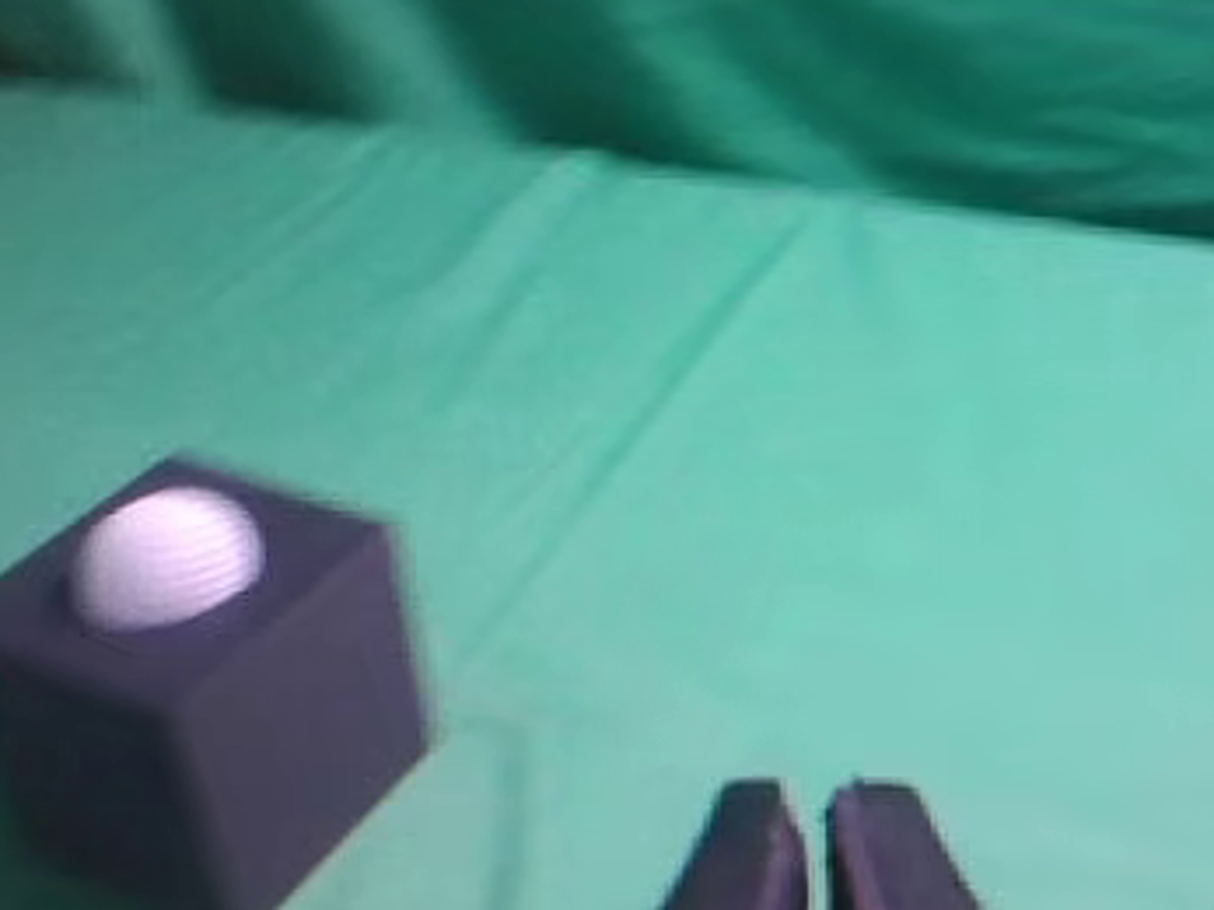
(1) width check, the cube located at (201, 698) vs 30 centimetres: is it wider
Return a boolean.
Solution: false
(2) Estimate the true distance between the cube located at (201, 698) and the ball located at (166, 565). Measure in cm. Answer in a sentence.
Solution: I'd say 4.2 centimetres.
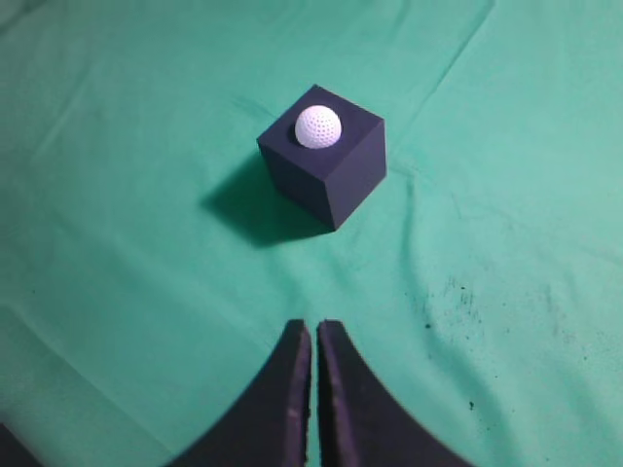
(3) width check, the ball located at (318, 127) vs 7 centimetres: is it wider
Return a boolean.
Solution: false
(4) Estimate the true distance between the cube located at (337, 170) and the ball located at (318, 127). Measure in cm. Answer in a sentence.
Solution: I'd say 4.1 centimetres.
